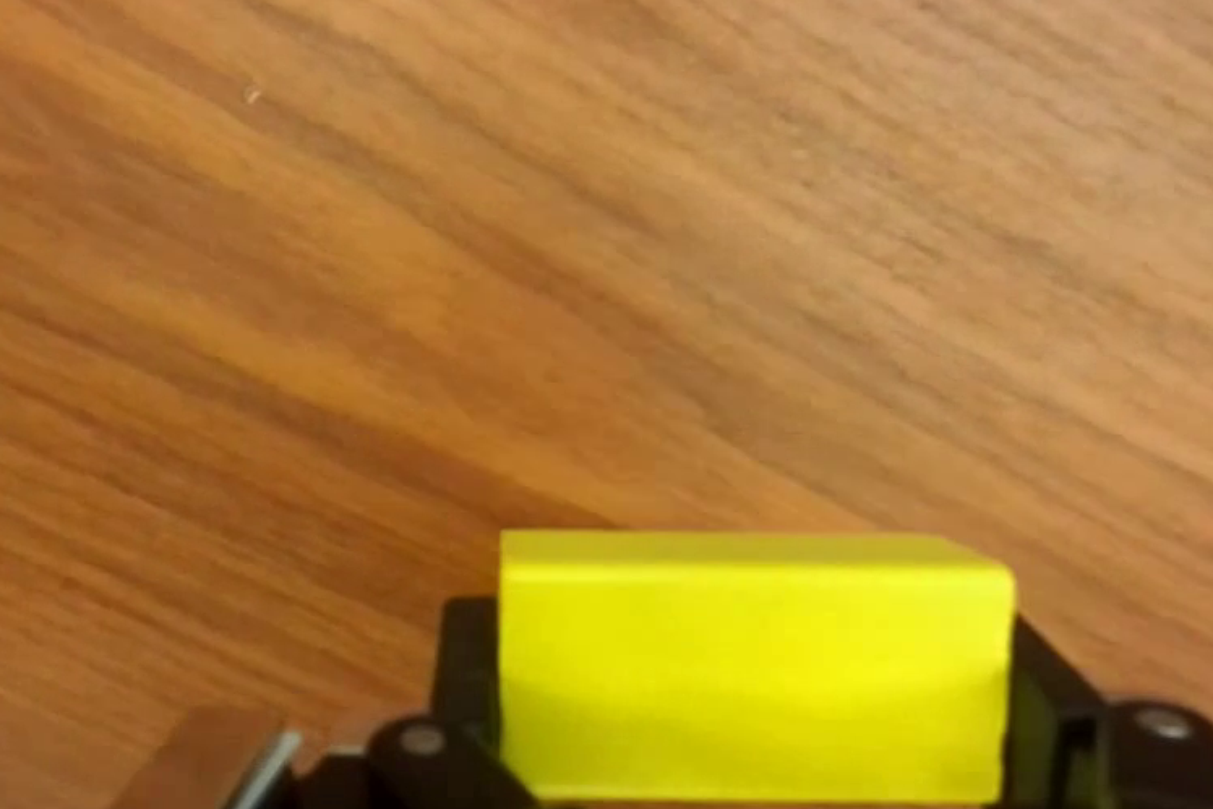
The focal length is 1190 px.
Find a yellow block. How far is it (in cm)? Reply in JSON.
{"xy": [730, 665], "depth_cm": 14.5}
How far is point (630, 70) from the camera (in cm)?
19.4
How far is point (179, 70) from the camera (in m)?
0.19
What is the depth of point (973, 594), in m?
0.14
